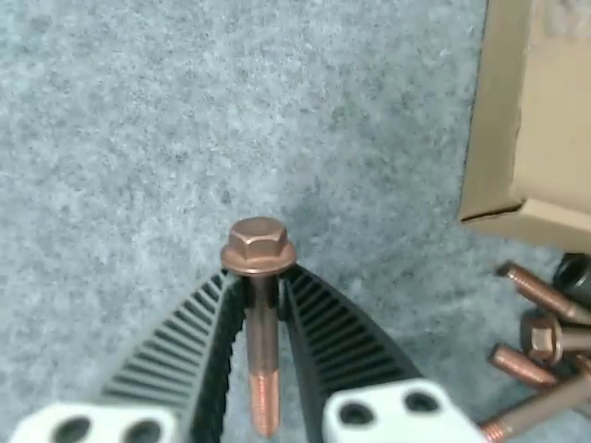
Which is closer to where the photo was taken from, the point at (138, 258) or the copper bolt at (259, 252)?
copper bolt at (259, 252)
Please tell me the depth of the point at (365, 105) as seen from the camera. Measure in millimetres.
182
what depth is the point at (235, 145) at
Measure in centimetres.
16.9
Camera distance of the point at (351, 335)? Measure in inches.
3.7
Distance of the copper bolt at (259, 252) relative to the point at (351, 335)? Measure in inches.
1.2
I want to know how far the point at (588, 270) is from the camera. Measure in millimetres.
163
